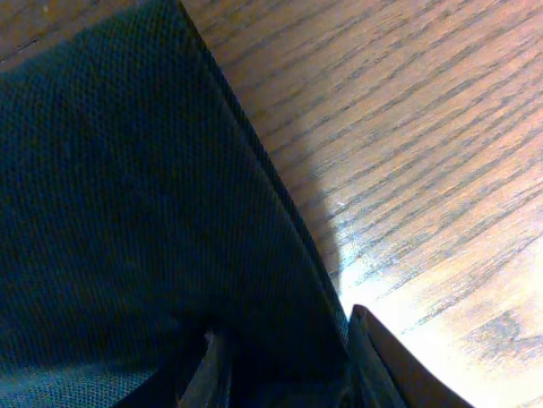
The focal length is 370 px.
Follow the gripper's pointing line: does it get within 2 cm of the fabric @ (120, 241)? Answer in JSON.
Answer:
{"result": false}
